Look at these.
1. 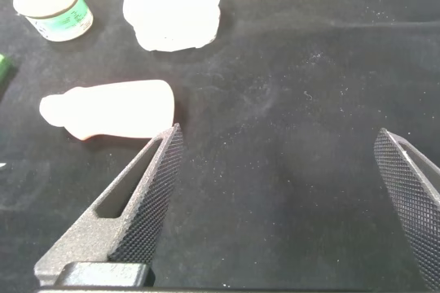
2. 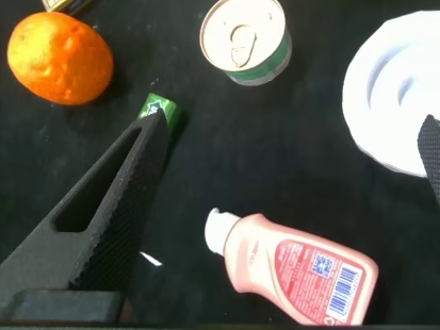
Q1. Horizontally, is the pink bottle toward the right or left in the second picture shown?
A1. right

